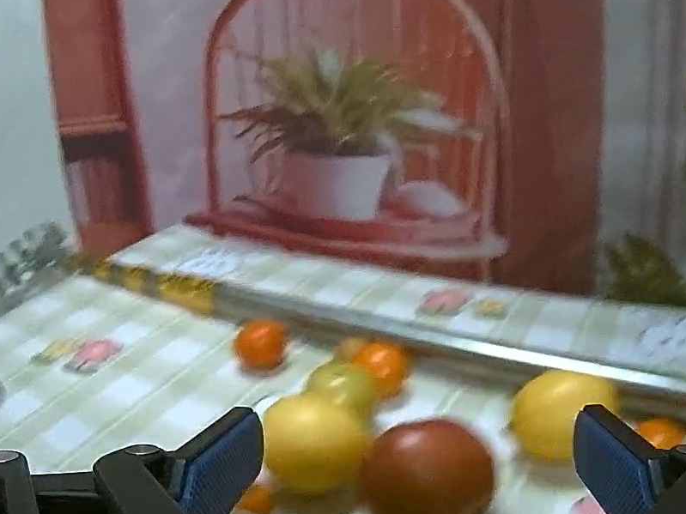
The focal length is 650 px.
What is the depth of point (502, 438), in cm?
38.7
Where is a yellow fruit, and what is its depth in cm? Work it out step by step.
Position in the image: (545, 408)
Edges: (522, 447), (591, 377)
Size in pixels = √((591 - 522)² + (447 - 377)²) = 98 px
Real size ≈ 5.5 cm
Depth = focal length · real size / size in pixels = 650 · 5.5 / 98 = 36.5 cm
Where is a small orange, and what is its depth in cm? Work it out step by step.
Position in the image: (259, 346)
Edges: (233, 344), (287, 344)
Size in pixels = 287 - 233 = 54 px
Real size ≈ 4.0 cm
Depth = focal length · real size / size in pixels = 650 · 4.0 / 54 = 48.1 cm
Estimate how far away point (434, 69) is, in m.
0.727
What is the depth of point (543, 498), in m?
0.336
